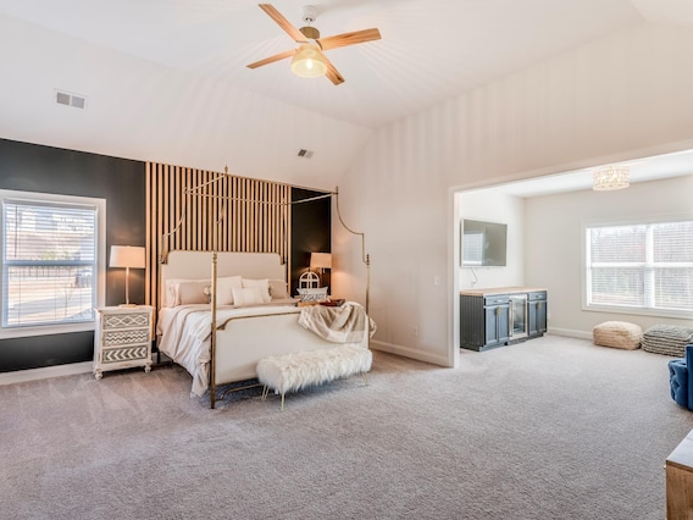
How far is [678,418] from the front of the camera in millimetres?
3271

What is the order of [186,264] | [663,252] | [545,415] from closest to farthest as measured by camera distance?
[545,415], [186,264], [663,252]

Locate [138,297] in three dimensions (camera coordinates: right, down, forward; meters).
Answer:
(-2.78, 0.50, 4.94)

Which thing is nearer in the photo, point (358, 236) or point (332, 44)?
point (332, 44)

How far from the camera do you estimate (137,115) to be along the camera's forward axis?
4368 mm

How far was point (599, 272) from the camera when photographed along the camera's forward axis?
275 inches

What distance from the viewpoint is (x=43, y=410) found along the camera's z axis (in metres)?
3.31

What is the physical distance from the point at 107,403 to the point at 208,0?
11.9 feet

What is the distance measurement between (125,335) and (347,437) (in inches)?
121

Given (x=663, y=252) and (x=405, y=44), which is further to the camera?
(x=663, y=252)

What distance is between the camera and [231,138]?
5.20 metres

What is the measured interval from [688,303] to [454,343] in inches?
164

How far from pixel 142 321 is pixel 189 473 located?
8.80 ft

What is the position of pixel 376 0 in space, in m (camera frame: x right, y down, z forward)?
(0.23, -2.03, 2.96)

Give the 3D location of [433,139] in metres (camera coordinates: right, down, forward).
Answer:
(1.16, -1.61, 5.09)

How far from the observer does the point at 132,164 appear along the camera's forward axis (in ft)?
16.2

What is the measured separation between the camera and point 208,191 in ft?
18.2

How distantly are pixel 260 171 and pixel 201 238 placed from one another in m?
1.40

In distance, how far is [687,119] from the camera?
316cm

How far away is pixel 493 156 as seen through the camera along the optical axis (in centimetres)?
445

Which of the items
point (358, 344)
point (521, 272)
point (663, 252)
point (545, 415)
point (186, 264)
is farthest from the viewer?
point (521, 272)

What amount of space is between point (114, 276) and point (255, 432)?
10.3 feet
